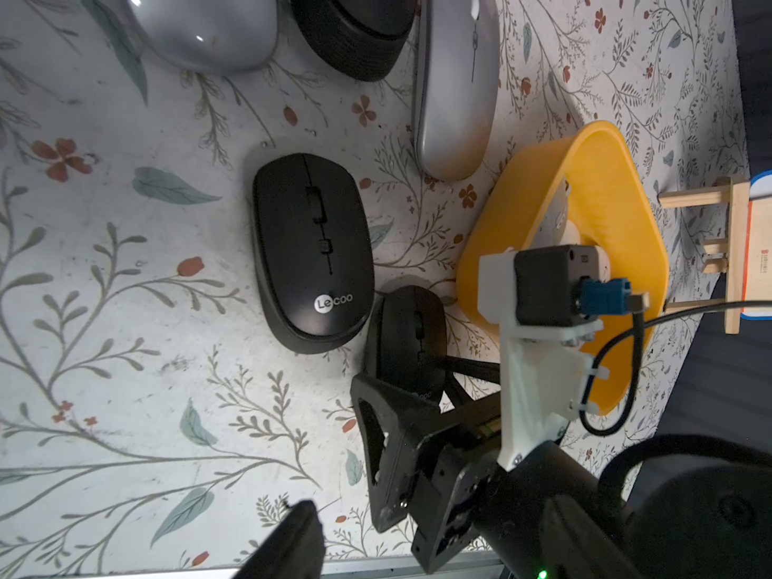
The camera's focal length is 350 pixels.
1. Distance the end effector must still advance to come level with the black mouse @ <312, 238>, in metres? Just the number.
0.106
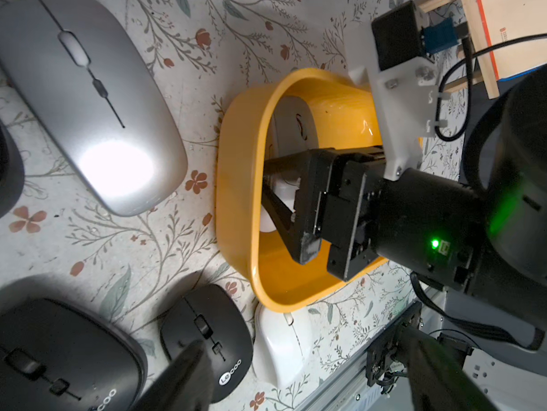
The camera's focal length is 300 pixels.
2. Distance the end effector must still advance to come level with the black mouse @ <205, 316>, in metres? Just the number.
0.092
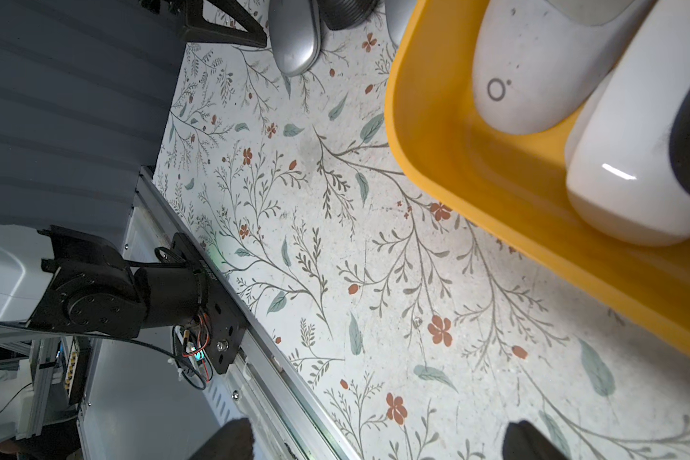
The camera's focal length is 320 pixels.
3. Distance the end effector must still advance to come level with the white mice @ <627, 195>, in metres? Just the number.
0.067
